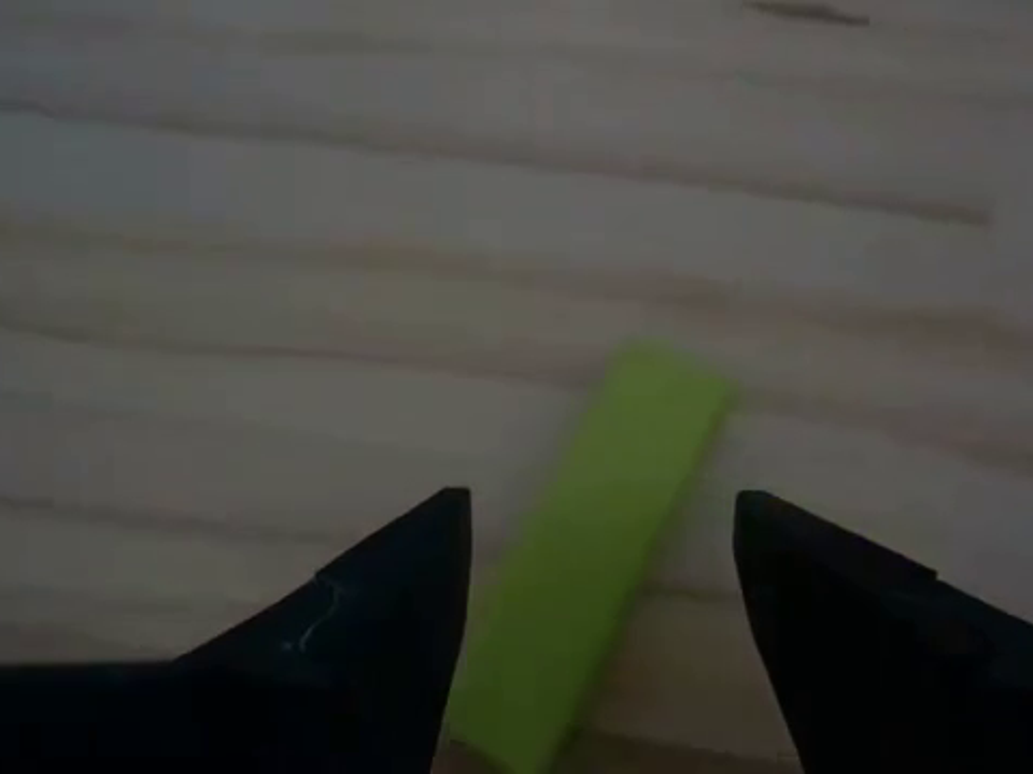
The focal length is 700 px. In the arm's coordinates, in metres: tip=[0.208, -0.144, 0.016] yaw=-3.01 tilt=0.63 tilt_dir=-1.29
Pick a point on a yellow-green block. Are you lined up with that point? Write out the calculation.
Yellow-green block: pixel (631, 465)
Where the gripper would land if lowered straight down: (610, 519)
Error right in the image ≈ 0.003 m
Error up in the image ≈ 0.010 m
Image right, in the arm's axes = (cos(yaw), sin(yaw)) = (cos(-3.01), sin(-3.01)) = (-0.991, -0.131)
Image up, in the arm's axes = (-sin(yaw), cos(yaw)) = (0.131, -0.991)
Move = error right × image right + error up × image up = 0.003 × (-0.991, -0.131) + 0.010 × (0.131, -0.991) = (-0.002, -0.010) m
Goal = tip + move = (0.208, -0.144) + (-0.002, -0.010) = (0.206, -0.154) m
Distance to move = √((-0.002)² + (-0.010)²) = 0.010 m
Lined up (within 0.02 m)? 0.010 < 0.02, so yes
